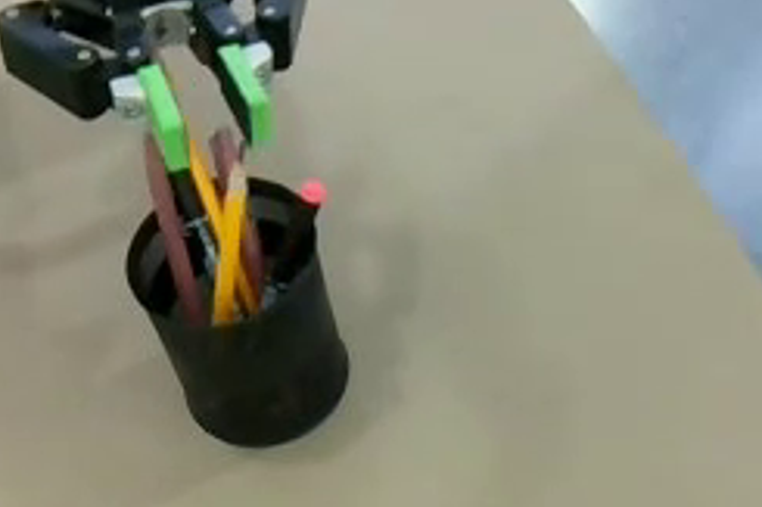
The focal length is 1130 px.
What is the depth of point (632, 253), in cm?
57.8
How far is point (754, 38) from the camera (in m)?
2.081
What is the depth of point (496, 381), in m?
0.540
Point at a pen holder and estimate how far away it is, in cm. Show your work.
Location: (262, 381)
Endpoints: (166, 346), (326, 292)
Size in the image = √((326 − 166)² + (346 − 292)²) = 169 px
Real size ≈ 7.2 cm
Depth = focal length × real size / size in the image = 1130 × 7.2 / 169 = 48.1 cm
